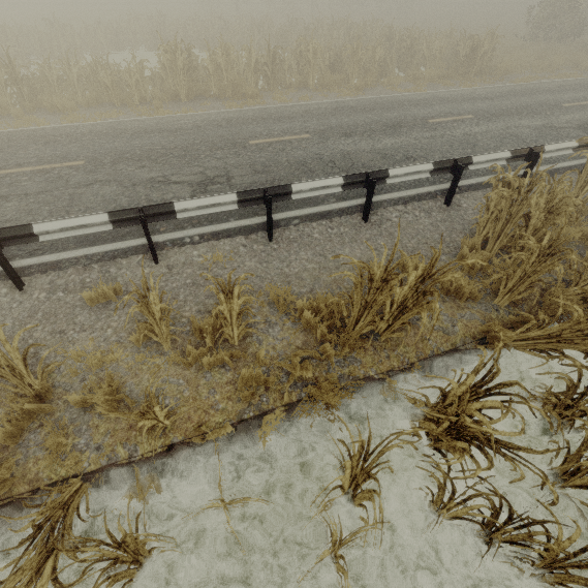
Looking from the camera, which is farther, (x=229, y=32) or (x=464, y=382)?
(x=229, y=32)

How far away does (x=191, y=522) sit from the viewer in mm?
3587

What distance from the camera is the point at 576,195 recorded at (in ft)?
21.5

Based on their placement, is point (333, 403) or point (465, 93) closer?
point (333, 403)

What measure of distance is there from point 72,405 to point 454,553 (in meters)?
4.47

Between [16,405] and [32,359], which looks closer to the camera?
[16,405]

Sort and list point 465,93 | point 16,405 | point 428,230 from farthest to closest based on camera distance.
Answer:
point 465,93 → point 428,230 → point 16,405

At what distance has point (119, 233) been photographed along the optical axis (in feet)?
19.4

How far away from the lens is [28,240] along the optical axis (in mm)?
4860

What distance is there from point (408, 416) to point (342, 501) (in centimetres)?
127

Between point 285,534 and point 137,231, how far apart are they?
17.1ft

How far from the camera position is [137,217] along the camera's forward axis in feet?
17.0

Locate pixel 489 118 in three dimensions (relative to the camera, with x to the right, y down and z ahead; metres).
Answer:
(6.34, -5.72, 10.85)

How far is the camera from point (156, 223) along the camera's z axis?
615 cm

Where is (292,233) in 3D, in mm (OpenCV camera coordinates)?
(-25, -1167, 6312)

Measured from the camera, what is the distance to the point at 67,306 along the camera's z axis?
484 centimetres

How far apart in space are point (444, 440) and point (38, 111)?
615 inches

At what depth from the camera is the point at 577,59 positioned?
19841 millimetres

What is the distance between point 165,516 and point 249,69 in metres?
15.0

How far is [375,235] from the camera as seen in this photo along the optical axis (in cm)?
637

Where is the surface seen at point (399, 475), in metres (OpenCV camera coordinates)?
(1.28, 2.21, 4.07)

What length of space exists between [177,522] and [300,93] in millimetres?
15069

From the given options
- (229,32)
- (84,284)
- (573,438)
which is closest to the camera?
(573,438)
